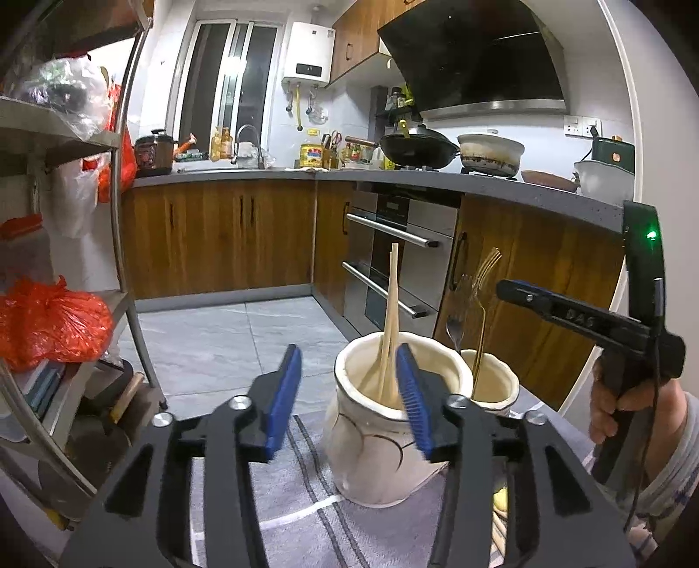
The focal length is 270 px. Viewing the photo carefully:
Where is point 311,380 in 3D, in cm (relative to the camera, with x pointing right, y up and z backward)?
(-13.7, -37.8, -103.0)

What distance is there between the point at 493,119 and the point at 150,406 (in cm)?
178.4

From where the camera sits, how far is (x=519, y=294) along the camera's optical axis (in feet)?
0.614

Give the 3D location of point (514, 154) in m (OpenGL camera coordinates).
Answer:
(0.554, 0.434, -0.674)

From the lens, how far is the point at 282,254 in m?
1.561

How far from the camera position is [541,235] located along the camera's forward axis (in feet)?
1.351

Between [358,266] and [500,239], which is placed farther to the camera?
[358,266]

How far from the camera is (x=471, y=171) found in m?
0.813

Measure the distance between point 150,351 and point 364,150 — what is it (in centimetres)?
178.6

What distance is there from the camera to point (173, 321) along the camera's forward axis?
127.9 cm

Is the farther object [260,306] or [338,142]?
[338,142]

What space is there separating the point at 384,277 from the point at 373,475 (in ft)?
2.775

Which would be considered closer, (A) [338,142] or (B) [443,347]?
(B) [443,347]

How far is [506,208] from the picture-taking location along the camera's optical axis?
1.581ft

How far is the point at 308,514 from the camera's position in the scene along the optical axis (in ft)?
0.515

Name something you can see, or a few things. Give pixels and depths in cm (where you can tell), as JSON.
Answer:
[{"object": "pale wooden chopsticks", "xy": [389, 323]}, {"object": "cream ceramic jar", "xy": [376, 455], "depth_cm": 12.9}]

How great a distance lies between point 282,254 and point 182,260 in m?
0.596

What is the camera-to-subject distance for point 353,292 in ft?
3.929
